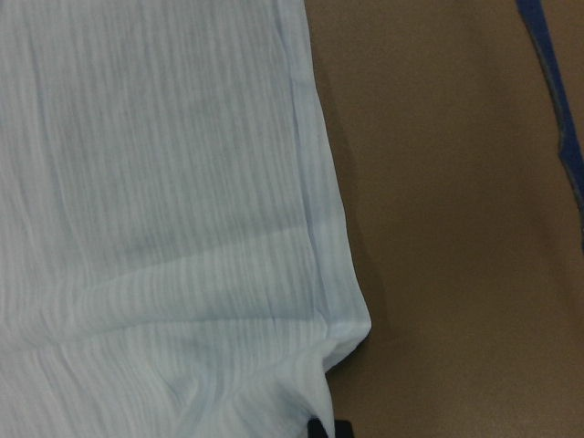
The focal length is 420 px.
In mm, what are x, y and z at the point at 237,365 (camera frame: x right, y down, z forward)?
(-26, 68, 194)

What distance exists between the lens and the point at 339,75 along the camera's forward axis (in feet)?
0.613

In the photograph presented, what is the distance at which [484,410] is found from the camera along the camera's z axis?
18.8 centimetres

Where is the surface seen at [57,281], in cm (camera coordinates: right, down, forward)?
(-11.2, 3.0, 20.1)

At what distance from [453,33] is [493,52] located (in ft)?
0.061

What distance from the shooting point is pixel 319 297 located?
7.45 inches

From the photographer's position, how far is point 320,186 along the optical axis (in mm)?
187

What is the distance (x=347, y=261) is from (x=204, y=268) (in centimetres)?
6.5

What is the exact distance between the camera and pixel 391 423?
19.1cm

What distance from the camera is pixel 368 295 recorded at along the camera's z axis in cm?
19.0

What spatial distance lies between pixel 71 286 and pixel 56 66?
104 millimetres

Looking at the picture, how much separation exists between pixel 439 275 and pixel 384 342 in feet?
0.128

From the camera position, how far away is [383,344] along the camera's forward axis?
0.190 meters

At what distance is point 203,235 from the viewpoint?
19.4 centimetres

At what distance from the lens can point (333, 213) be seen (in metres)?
0.187

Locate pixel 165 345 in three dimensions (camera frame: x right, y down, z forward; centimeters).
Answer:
(-6.0, 6.0, 19.7)

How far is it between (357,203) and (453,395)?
96mm

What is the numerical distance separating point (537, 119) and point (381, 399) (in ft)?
0.461
